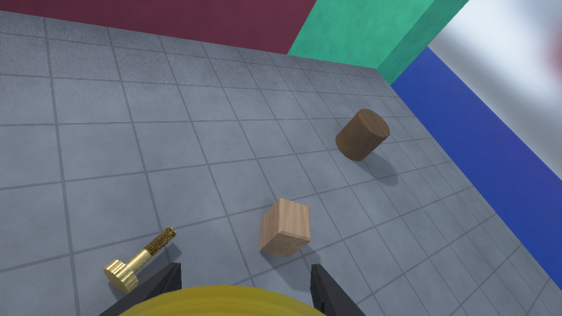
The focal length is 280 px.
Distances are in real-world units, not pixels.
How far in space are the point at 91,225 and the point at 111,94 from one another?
11.8 centimetres

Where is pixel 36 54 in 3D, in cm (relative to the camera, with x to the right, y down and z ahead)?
(-19.8, -8.3, 22.9)

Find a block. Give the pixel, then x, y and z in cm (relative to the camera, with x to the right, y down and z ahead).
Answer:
(284, 228), at (0.3, 4.8, 19.3)

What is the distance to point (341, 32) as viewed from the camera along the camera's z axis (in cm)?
119.7

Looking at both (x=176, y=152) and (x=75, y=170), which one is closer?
(x=75, y=170)

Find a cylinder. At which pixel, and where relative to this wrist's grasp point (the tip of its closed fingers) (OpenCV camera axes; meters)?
(362,134), offset (0.107, -0.084, 0.174)

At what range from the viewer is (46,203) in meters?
0.17

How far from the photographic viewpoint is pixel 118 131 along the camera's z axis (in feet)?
0.73

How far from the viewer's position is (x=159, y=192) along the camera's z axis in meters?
0.21

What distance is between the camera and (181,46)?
321mm

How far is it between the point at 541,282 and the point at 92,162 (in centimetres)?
52.3

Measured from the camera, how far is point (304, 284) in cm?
21.5

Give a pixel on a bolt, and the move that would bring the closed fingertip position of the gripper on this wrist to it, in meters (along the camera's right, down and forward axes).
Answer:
(126, 272), offset (-0.066, 0.003, 0.012)

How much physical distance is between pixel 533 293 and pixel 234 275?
380 mm

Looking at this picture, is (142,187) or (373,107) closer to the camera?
(142,187)

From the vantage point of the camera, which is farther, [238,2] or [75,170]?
[238,2]

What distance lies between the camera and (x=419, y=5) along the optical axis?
935mm

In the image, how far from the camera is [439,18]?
989 millimetres

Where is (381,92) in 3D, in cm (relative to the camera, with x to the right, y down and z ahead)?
(17.9, -11.6, 50.3)

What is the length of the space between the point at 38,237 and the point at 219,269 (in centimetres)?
10.5
